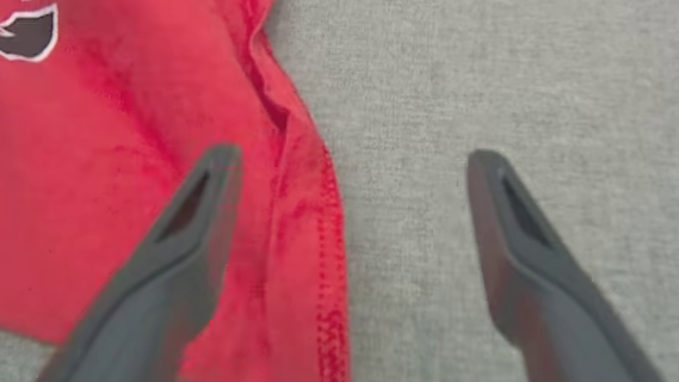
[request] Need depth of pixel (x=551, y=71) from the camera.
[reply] Approximately 7.4 inches.
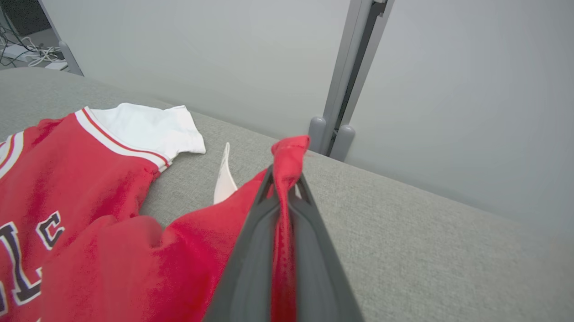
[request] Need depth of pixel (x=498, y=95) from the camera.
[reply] Approximately 14.2 inches.
